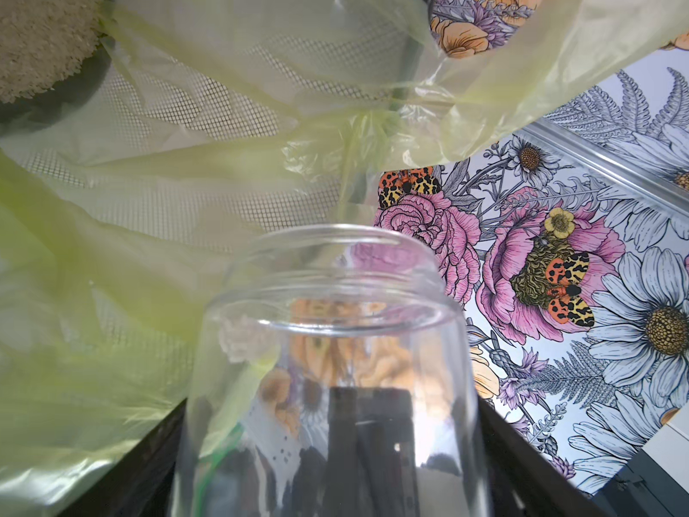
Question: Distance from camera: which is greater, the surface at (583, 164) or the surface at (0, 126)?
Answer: surface at (583, 164)

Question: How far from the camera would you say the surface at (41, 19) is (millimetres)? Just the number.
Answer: 194

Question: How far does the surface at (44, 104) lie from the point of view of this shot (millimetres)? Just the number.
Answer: 219

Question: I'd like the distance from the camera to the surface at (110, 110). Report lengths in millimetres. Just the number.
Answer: 229

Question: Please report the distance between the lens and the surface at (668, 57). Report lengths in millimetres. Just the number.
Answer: 382

